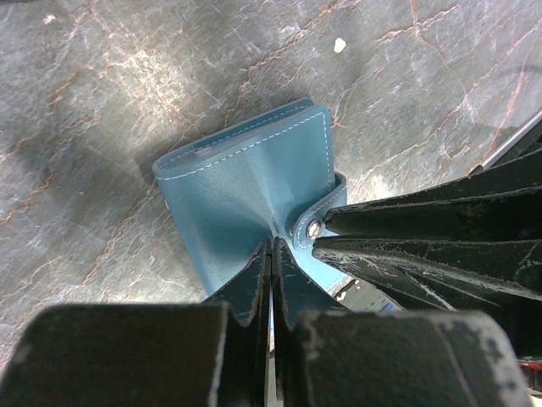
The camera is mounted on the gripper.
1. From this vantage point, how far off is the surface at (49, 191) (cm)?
11 centimeters.
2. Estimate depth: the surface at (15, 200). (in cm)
10 centimeters from the camera.
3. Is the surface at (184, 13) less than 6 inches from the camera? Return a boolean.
true
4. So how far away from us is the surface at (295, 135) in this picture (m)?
Around 0.13 meters.
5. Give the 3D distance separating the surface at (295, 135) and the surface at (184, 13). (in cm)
Somewhere around 6 centimeters.
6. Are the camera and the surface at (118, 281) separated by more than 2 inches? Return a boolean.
true
